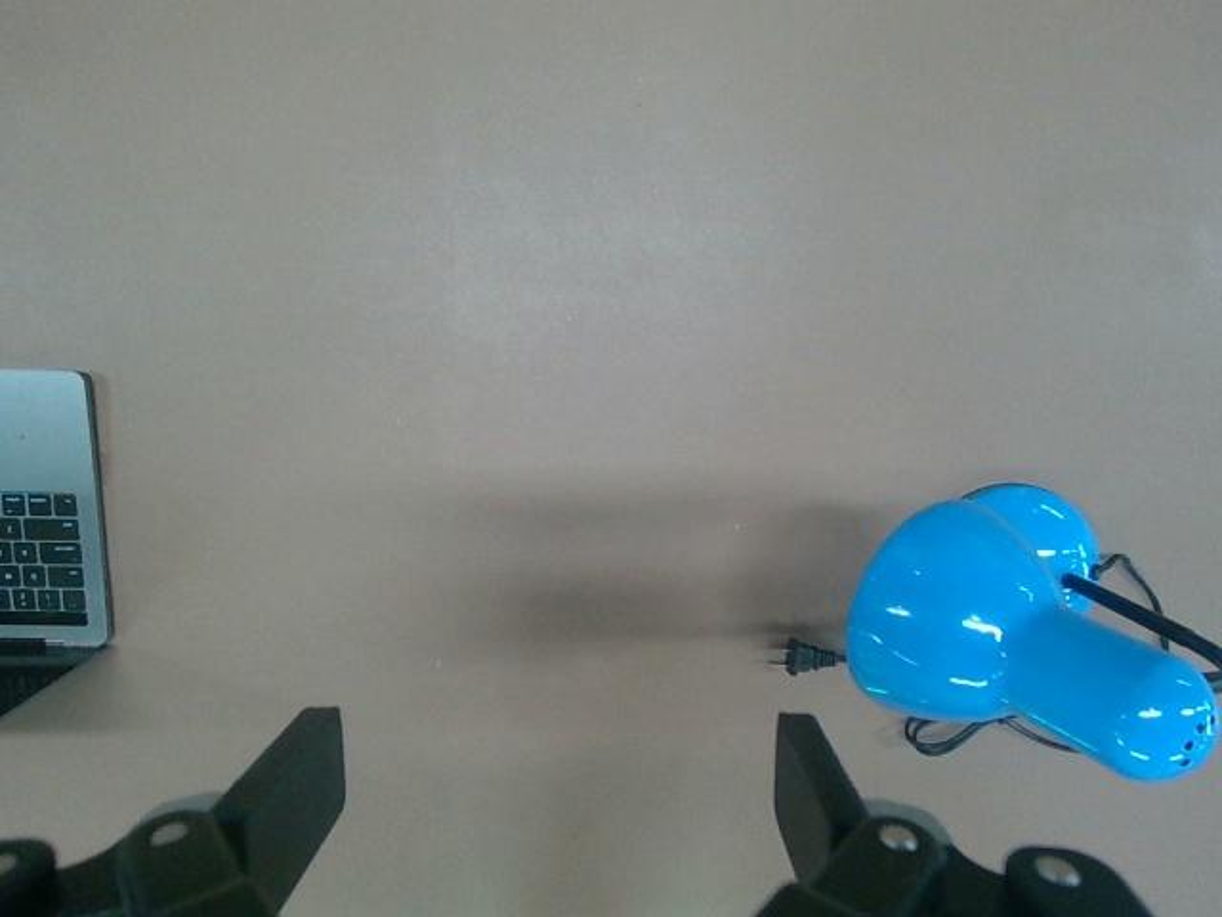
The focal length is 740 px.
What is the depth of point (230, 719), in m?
0.587
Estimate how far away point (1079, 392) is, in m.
0.560
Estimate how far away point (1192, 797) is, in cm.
61.2
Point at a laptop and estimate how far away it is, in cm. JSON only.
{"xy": [52, 535], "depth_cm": 55.2}
